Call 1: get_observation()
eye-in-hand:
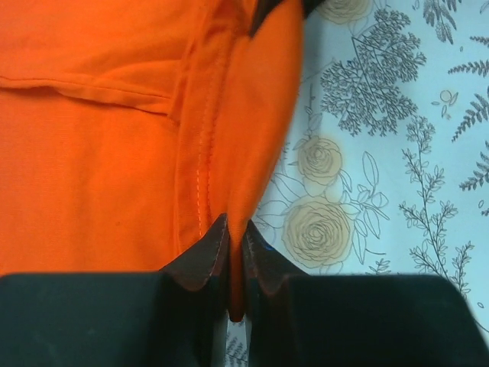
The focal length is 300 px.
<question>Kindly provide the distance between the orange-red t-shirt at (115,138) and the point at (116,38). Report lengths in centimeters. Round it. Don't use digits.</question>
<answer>Five centimetres</answer>
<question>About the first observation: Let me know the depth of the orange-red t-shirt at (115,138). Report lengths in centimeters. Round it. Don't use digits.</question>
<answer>Sixteen centimetres</answer>
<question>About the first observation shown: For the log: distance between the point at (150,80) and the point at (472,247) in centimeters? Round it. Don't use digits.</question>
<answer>Twenty-one centimetres</answer>
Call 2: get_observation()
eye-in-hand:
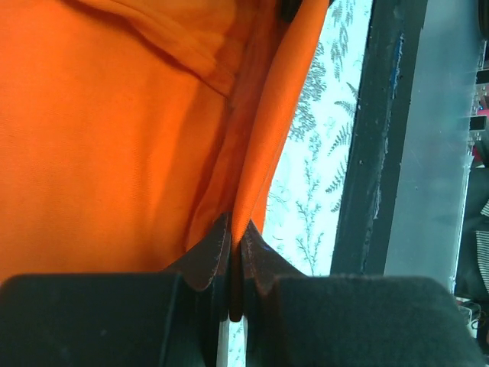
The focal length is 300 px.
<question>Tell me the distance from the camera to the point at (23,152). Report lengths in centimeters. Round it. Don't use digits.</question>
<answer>Ten centimetres</answer>
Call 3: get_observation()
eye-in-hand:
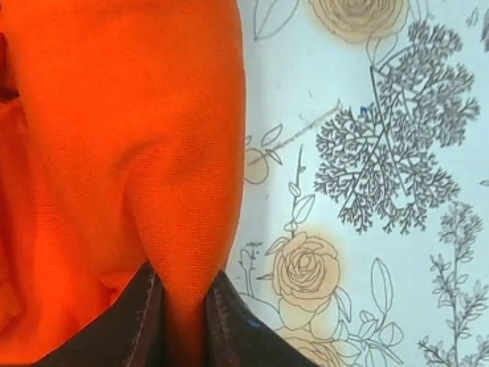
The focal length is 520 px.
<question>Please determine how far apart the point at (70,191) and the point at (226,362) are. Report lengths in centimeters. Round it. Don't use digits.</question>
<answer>Seven centimetres</answer>
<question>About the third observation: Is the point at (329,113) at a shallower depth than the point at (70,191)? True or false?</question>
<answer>False</answer>
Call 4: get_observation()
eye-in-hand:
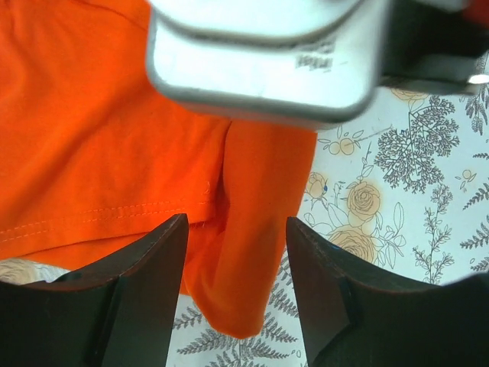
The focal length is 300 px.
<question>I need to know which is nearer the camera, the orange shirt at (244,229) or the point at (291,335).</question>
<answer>The orange shirt at (244,229)</answer>
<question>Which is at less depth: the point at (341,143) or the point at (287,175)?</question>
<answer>The point at (287,175)</answer>
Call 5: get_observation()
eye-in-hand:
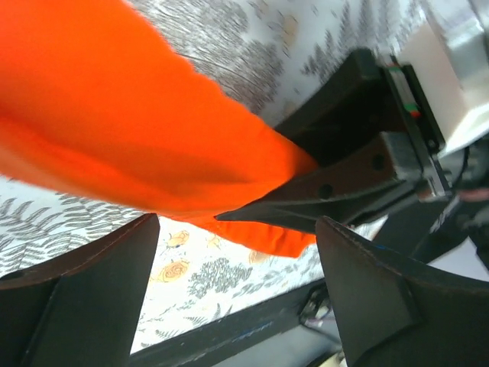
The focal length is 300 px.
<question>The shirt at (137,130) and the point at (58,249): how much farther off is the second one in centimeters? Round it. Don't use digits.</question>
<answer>Seven centimetres</answer>
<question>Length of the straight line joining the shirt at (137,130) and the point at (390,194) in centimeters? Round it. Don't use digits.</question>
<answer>Twelve centimetres</answer>
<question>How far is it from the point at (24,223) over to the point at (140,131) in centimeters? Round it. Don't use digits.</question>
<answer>Eleven centimetres</answer>
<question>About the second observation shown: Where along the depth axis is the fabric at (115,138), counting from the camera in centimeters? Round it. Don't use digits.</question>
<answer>Twelve centimetres</answer>
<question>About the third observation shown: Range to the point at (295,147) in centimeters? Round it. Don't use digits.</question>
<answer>Nineteen centimetres</answer>
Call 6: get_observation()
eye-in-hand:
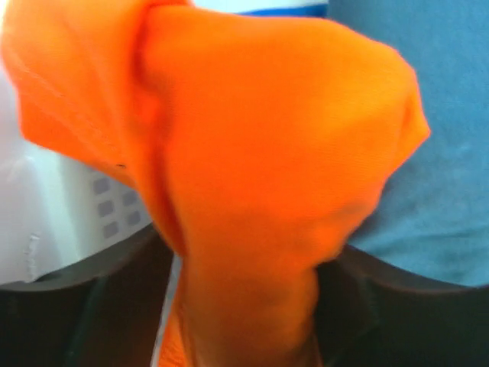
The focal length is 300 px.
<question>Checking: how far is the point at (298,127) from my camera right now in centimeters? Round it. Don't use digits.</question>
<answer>Seven centimetres</answer>
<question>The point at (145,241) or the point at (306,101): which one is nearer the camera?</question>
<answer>The point at (306,101)</answer>
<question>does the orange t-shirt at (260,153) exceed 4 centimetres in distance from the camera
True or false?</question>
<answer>True</answer>
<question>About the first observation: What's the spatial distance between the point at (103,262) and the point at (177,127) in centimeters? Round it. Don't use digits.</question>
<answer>Eight centimetres</answer>
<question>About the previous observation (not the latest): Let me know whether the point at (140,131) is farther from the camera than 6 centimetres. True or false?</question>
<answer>True</answer>
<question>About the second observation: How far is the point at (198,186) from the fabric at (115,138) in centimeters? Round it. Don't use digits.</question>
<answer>Five centimetres</answer>
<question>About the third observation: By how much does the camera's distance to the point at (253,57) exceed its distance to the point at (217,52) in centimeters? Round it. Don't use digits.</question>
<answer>Five centimetres</answer>
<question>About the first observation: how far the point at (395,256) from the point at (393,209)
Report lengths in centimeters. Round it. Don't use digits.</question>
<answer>Three centimetres</answer>
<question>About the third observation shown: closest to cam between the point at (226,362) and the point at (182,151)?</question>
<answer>The point at (226,362)</answer>
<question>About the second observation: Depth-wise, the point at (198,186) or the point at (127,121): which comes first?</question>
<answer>The point at (127,121)</answer>
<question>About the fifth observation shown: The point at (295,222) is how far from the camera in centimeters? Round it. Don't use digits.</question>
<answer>Twenty centimetres</answer>
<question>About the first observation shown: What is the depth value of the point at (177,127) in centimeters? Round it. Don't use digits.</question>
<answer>Sixteen centimetres</answer>
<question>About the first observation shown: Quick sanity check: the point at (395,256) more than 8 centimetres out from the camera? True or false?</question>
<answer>True</answer>
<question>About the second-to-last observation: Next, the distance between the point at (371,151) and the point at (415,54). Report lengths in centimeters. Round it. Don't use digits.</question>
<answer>Five centimetres</answer>
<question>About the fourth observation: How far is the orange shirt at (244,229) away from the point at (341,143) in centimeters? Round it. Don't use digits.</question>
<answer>Eleven centimetres</answer>
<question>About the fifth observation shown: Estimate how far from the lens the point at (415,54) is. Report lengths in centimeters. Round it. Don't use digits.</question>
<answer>Fourteen centimetres</answer>
